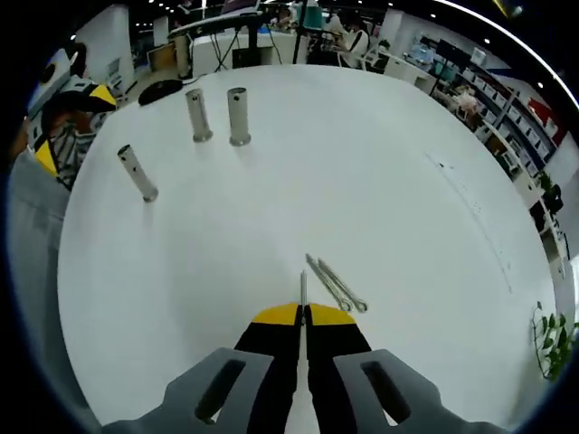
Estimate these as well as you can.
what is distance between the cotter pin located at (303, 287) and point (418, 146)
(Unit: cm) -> 30.2 centimeters
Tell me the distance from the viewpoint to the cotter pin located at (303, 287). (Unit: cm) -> 12.9 centimeters
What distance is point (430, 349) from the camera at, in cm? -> 11.1 centimeters
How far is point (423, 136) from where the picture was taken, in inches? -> 11.7 inches
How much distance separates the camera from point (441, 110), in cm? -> 50.5 centimeters
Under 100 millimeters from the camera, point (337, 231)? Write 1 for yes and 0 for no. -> 0
